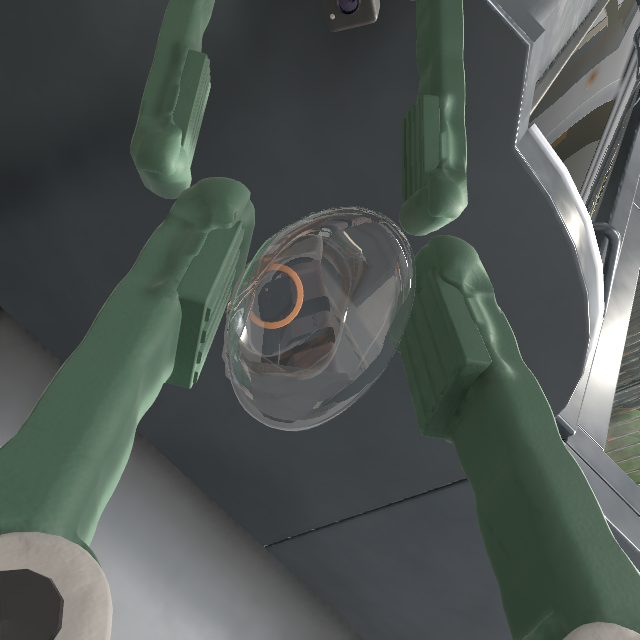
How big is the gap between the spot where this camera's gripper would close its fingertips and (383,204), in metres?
0.33

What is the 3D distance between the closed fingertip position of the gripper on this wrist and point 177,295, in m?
0.05

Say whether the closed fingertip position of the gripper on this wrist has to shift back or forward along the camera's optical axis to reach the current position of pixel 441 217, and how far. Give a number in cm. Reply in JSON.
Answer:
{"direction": "forward", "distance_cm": 4.3}

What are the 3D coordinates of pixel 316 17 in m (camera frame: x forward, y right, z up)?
(0.393, -0.002, 0.206)

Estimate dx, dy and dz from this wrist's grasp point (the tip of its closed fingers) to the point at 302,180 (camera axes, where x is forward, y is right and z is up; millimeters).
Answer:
(343, -16, 103)

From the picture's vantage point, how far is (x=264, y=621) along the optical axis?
0.94 meters

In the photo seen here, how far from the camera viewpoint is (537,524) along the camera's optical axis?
83 mm

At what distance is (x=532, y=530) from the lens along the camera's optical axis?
0.273 feet

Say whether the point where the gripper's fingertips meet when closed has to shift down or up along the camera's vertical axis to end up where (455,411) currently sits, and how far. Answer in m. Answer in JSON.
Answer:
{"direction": "down", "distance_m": 0.030}

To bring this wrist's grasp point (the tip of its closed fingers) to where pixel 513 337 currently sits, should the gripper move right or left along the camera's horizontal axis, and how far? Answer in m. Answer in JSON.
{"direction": "right", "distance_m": 0.037}

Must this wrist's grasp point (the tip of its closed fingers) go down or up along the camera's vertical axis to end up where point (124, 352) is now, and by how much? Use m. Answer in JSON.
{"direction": "down", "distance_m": 0.017}

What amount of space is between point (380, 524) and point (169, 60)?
0.66 meters

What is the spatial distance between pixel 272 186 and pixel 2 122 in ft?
1.13

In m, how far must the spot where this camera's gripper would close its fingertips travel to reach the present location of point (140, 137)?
0.07

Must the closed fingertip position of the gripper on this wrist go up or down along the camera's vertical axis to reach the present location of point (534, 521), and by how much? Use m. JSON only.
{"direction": "down", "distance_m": 0.042}

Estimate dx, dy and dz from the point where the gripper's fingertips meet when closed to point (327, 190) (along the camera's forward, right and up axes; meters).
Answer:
(0.337, 0.005, 0.093)

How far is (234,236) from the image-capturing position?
0.11 metres

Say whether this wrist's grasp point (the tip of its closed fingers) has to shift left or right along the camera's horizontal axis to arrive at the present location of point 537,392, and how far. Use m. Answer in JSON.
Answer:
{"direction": "right", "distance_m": 0.037}

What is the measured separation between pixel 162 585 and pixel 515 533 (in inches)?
36.11

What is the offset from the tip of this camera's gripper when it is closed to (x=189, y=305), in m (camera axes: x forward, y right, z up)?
(-0.039, -0.023, -0.010)
